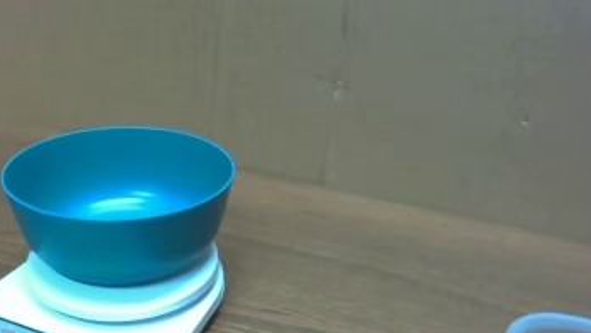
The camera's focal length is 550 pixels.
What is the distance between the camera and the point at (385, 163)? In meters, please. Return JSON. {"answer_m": 0.631}
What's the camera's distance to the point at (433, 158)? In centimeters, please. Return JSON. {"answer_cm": 61.4}
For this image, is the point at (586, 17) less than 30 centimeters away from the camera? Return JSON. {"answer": false}
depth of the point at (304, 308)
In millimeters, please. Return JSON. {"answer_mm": 428}
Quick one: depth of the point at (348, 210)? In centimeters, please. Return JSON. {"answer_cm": 60.2}
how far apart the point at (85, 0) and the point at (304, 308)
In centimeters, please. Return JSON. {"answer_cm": 49.0}
